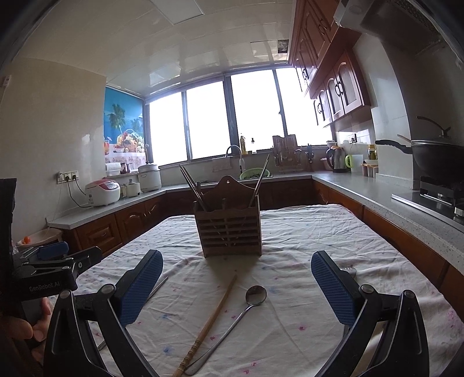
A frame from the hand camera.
Input: Would you say the wooden chopstick at 208,325 or the slatted wooden utensil holder at 231,229 is farther from the camera? Format: JSON
Output: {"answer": "slatted wooden utensil holder"}
Input: What's the depth of the metal spoon at 255,296 in this frame in cm? Format: JSON
Output: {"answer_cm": 24.2}
Input: Would a 7.4 cm slot accommodate the slatted wooden utensil holder at 231,229 widthwise? Format: JSON
Output: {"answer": false}
